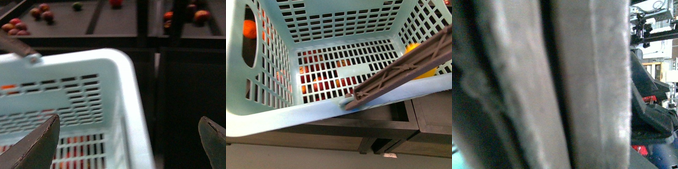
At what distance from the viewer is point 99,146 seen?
0.344m

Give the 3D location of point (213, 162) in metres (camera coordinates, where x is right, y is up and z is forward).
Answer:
(0.053, -0.042, 0.088)

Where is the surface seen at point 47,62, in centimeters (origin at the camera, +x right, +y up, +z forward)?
(-8.4, 2.9, 21.5)

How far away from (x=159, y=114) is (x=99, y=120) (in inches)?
12.93

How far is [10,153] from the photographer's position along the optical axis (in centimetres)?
6.8

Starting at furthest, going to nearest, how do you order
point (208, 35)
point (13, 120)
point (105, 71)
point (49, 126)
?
point (208, 35) → point (13, 120) → point (105, 71) → point (49, 126)

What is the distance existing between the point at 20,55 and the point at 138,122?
6.15 inches

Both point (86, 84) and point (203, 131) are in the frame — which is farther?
point (86, 84)

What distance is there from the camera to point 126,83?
0.198 m

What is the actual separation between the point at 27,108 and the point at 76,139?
122 millimetres

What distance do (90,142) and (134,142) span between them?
21.0cm

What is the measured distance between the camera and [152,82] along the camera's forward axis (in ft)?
2.319

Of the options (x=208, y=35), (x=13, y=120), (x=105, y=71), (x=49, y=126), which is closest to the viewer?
(x=49, y=126)

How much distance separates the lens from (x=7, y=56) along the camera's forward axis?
8.33 inches

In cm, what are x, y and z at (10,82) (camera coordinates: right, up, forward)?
(-14.3, 0.3, 23.5)

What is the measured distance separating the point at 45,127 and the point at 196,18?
3.694 feet

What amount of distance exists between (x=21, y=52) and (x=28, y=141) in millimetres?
154

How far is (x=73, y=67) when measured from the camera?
0.723ft

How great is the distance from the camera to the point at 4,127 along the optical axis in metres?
0.323

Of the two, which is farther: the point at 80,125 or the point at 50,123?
the point at 80,125

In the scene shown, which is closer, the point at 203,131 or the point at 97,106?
the point at 203,131

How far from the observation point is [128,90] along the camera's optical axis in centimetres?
19.2

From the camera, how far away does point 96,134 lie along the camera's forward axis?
0.350 m
